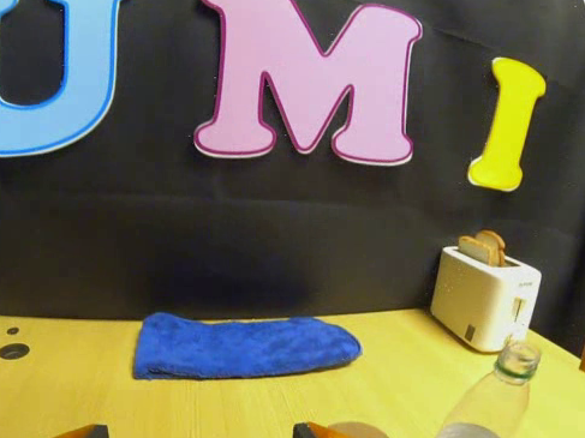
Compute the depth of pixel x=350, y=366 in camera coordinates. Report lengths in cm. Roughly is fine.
59 centimetres, roughly.
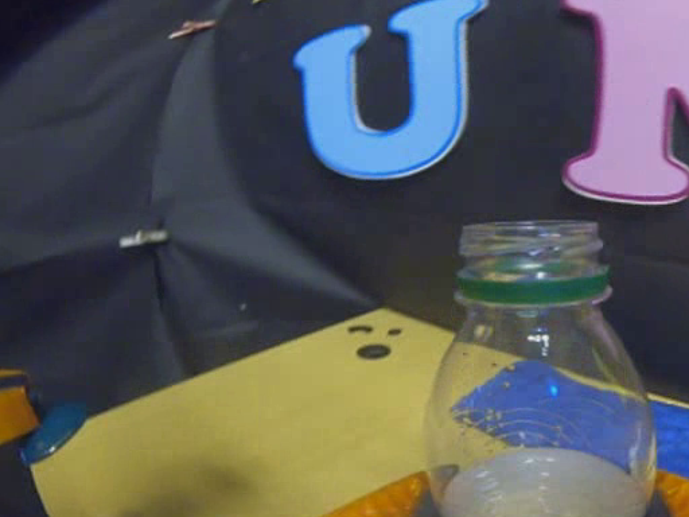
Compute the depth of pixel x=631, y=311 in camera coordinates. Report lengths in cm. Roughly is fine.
36 centimetres, roughly.
